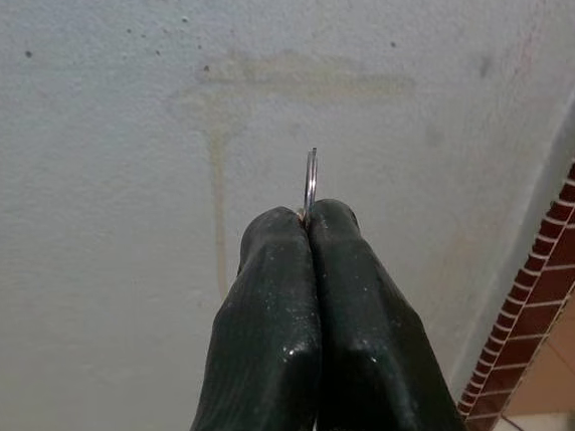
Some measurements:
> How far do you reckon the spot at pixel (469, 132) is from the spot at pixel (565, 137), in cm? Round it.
Best guess: 9cm.
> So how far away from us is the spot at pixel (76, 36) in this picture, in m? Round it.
About 0.26m from the camera.
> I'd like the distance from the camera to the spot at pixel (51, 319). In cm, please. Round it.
The depth is 38cm.
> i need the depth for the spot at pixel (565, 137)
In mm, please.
About 346mm from the camera.
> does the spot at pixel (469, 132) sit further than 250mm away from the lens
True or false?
True.
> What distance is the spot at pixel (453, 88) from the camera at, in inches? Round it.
Depth: 12in.
